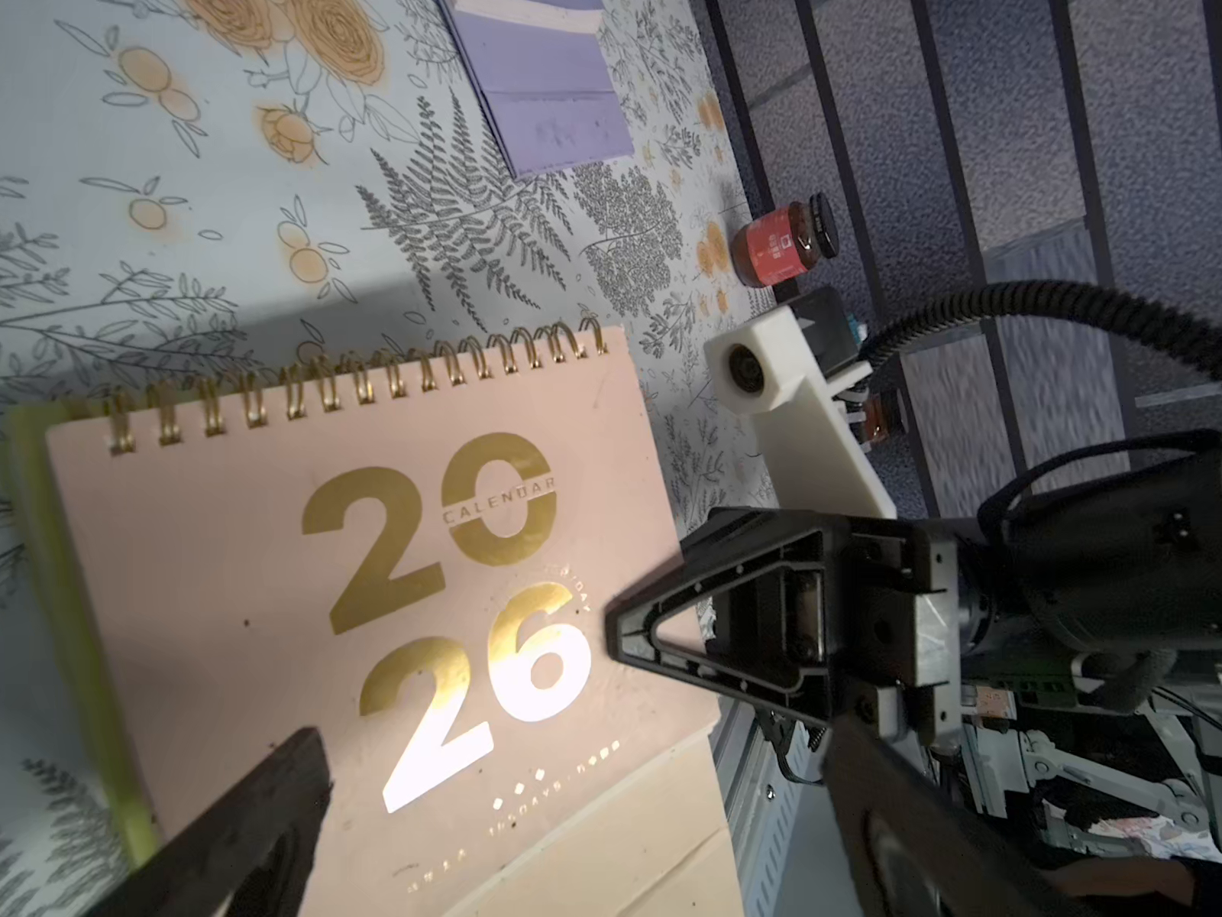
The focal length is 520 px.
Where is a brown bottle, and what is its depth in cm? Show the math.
Location: (788, 240)
Endpoints: (771, 213), (798, 274)
Size in pixels = √((798 - 771)² + (274 - 213)²) = 67 px
Actual size ≈ 5.9 cm
Distance from the camera = focal length × actual size / size in pixels = 520 × 5.9 / 67 = 45.8 cm
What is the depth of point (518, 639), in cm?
15.1
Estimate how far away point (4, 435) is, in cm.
11.6
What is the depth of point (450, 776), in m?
0.137
